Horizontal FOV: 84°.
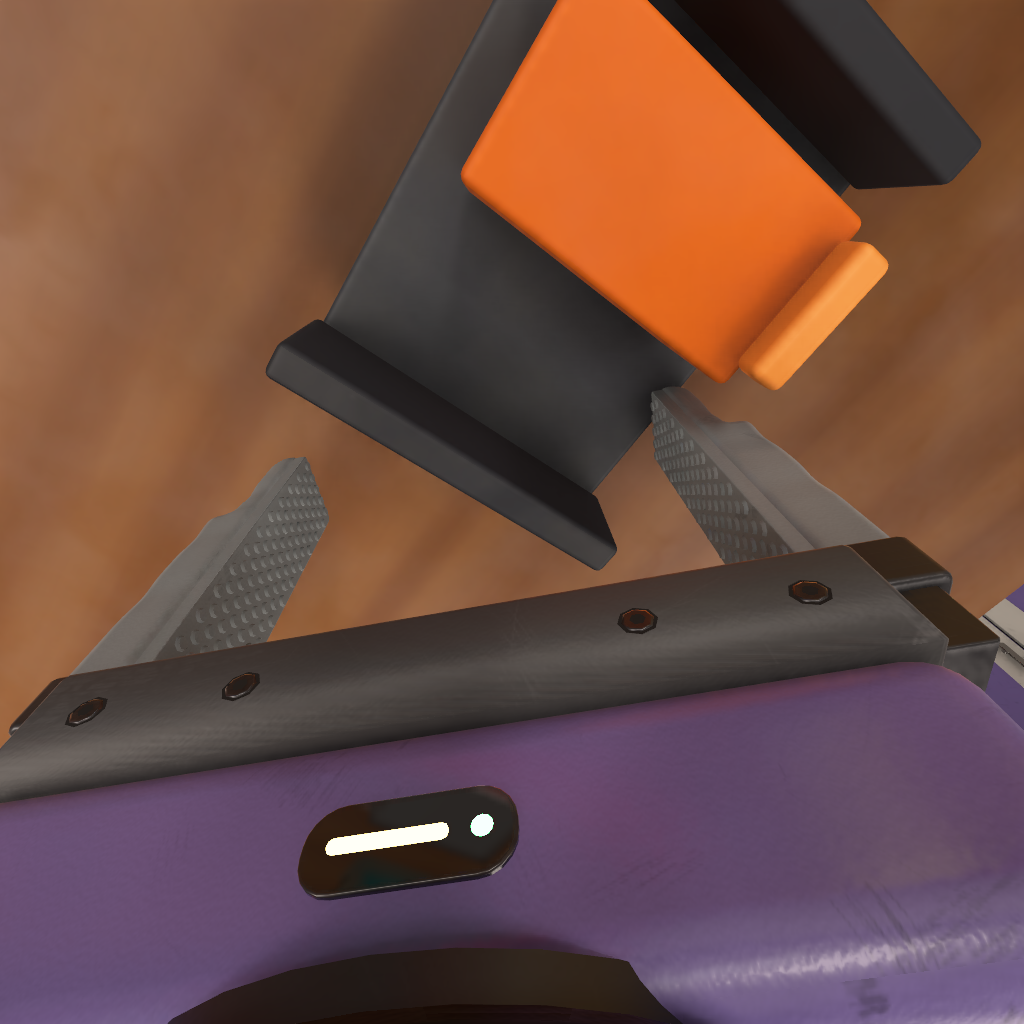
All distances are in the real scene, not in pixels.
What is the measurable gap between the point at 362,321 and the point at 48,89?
0.120 meters

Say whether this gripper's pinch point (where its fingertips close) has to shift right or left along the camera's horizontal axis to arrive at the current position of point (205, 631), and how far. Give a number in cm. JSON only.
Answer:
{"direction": "left", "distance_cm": 5.3}

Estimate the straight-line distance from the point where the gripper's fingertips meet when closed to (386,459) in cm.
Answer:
6.2

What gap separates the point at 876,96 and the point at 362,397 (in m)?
0.125

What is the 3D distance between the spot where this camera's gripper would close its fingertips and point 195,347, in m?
0.116

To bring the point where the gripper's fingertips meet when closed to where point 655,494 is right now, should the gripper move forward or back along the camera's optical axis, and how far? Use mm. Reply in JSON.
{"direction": "forward", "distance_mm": 60}

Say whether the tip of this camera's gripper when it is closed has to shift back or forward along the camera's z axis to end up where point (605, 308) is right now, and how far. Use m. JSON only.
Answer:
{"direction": "back", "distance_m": 0.021}

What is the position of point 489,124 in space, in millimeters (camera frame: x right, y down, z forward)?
(-4, -69, 101)

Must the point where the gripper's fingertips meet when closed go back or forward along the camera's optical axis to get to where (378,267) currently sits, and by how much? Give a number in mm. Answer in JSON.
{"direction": "back", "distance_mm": 29}

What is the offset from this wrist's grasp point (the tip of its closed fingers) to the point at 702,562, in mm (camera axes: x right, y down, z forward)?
(98, 41, 77)

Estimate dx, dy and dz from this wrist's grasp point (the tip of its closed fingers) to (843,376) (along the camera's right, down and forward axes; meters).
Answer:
(0.140, -0.036, 0.039)

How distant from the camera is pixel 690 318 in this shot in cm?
11.8

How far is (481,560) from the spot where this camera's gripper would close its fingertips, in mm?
82

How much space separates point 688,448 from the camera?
0.475 feet

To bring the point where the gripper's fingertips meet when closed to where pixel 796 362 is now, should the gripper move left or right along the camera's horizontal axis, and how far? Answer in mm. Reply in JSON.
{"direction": "right", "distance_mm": 66}

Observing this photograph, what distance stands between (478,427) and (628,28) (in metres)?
0.099

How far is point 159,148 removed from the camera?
17.8 cm

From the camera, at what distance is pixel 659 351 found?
6.71 inches

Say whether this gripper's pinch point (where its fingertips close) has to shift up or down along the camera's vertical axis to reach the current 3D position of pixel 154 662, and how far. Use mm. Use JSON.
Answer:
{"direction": "down", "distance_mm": 39}

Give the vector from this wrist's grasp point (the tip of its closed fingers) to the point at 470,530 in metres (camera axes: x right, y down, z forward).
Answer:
(-0.009, 0.026, 0.064)
